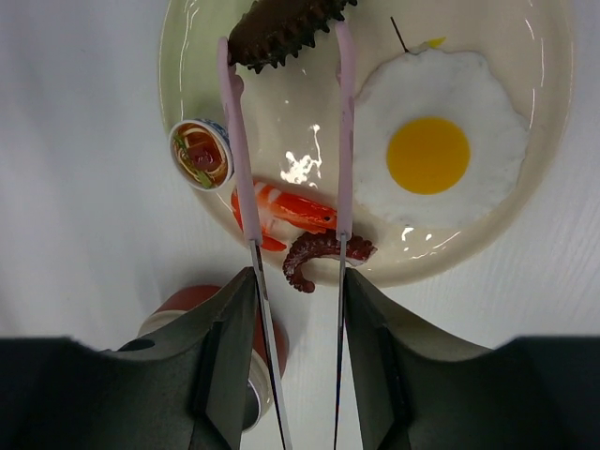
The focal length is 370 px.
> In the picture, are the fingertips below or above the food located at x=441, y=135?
below
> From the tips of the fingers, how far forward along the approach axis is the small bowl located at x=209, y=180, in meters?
0.079 m
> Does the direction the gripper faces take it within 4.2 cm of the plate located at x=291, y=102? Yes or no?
yes
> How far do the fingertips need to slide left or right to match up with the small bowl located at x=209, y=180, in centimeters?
5.3 cm left
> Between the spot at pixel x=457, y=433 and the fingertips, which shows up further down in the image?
the spot at pixel x=457, y=433
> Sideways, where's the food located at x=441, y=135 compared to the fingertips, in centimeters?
6.8 cm right
